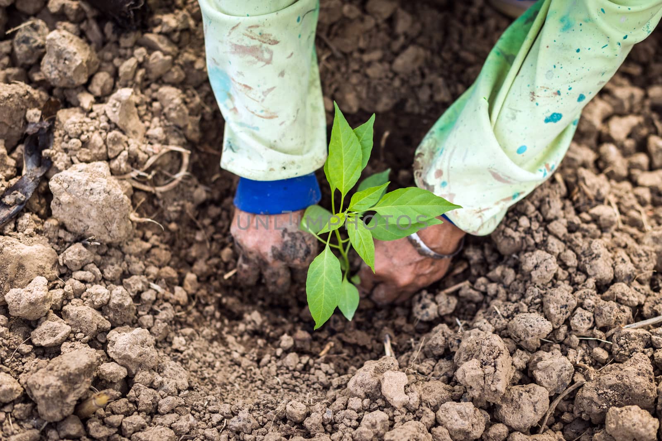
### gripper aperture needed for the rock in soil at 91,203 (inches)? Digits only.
3.1

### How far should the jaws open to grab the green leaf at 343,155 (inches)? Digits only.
1.0

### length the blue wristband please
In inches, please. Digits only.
3.1

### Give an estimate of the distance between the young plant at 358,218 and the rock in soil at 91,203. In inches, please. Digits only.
8.8

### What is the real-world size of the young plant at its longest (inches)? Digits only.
6.8

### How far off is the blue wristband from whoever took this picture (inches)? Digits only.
25.0

